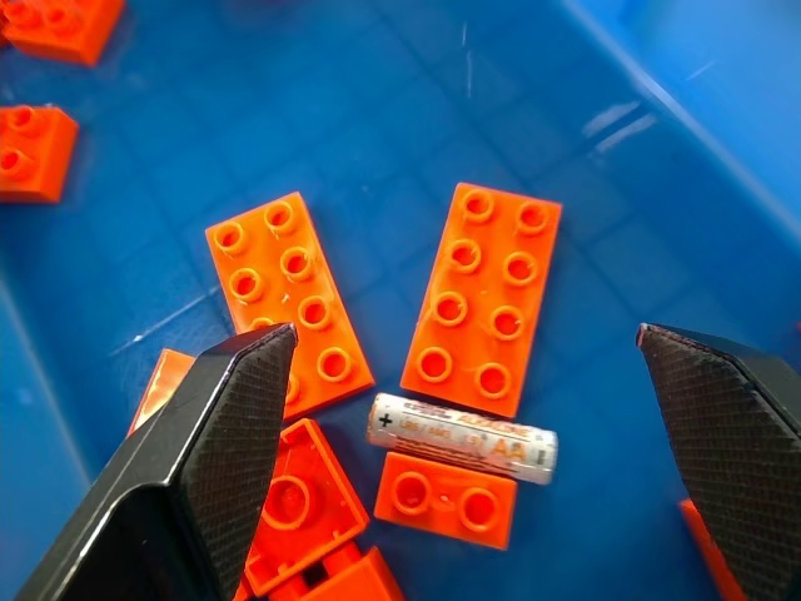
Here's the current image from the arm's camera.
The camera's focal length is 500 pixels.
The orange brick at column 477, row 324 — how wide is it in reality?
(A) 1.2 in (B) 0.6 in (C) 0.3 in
A
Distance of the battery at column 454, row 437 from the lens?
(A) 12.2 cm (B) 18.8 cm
A
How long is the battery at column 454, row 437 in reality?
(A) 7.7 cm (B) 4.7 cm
B
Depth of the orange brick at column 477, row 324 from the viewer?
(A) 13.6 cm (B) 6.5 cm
A
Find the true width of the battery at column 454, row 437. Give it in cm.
1.3 cm
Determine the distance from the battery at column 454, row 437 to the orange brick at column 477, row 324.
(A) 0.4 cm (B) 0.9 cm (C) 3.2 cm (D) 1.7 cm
C
